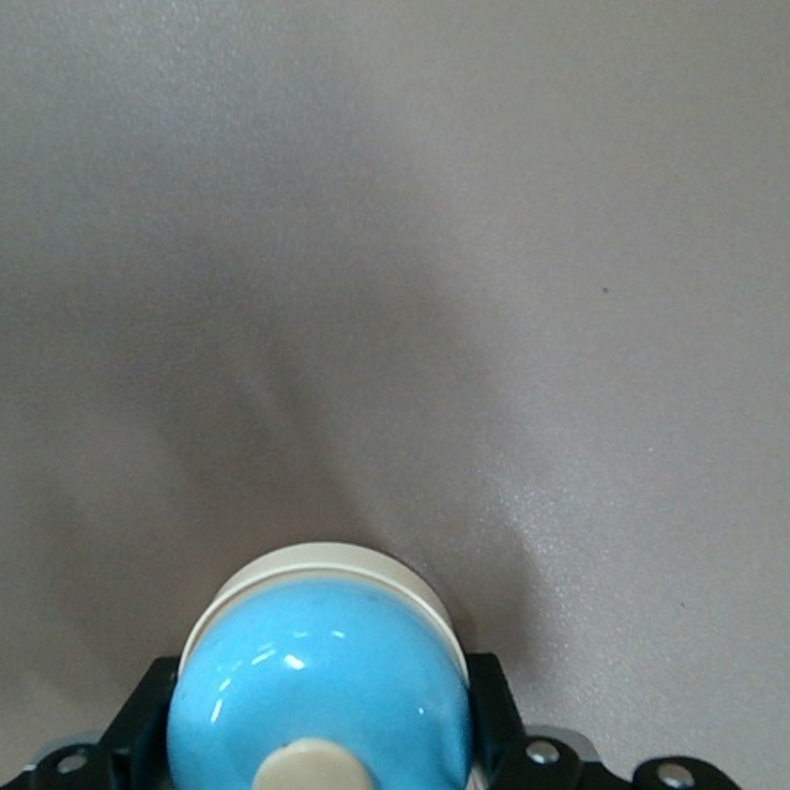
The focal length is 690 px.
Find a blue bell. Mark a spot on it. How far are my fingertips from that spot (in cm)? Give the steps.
Where the fingertips would meet: at (325, 683), depth: about 16.4 cm
Blue bell: at (320, 739), depth: about 11.3 cm
Forward = object depth - fingertip depth = 11.3 - 16.4 = -5.1 cm
Right of the fingertips: about 0.3 cm
Down from the fingertips: about -1.0 cm
Straight-line distance = sqrt(forward^2 + right^2 + down^2) = sqrt((-5.1)^2 + 0.3^2 + (-1.0)^2) = 5.2 cm
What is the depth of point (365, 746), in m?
0.11
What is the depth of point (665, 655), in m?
0.15
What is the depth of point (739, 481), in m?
0.15
